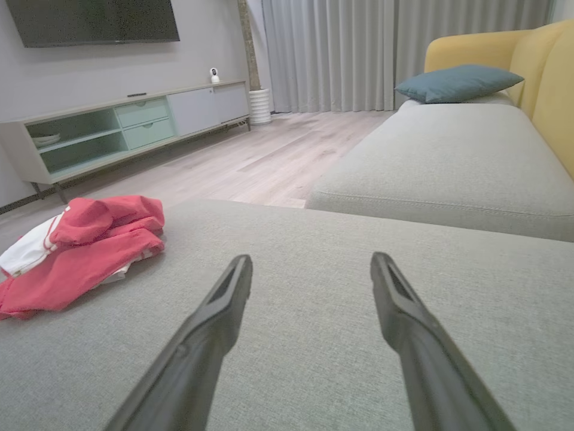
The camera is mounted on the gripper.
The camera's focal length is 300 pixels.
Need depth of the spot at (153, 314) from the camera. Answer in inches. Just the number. 12.4
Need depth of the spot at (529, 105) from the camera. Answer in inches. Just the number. 49.6
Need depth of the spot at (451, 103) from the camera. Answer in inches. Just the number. 56.6
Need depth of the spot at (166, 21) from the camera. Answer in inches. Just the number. 104.8
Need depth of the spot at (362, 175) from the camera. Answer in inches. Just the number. 26.7
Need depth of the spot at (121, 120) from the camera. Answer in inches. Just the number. 84.5
